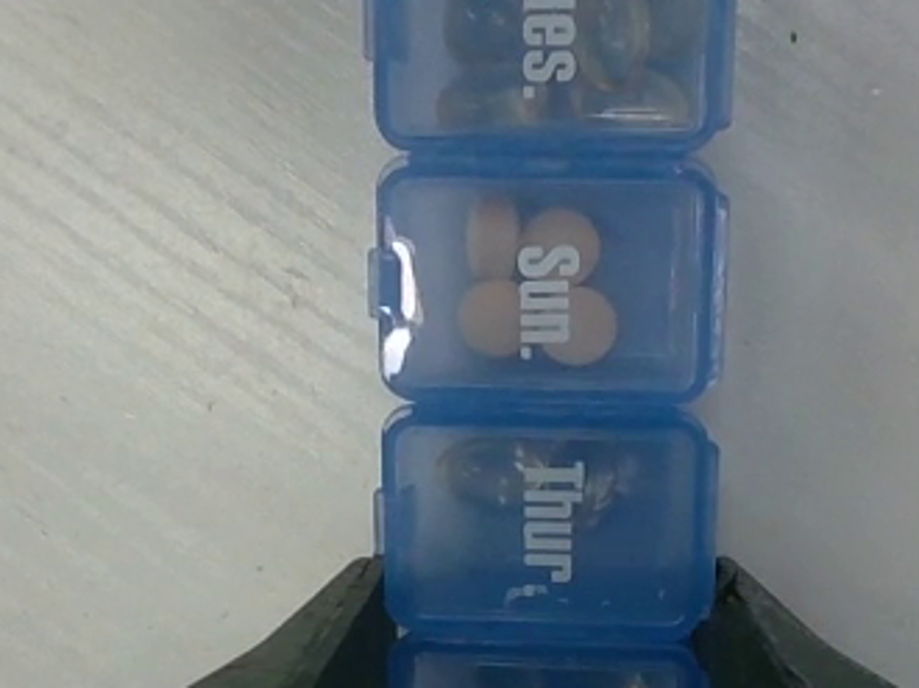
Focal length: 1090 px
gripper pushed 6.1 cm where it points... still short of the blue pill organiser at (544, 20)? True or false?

false

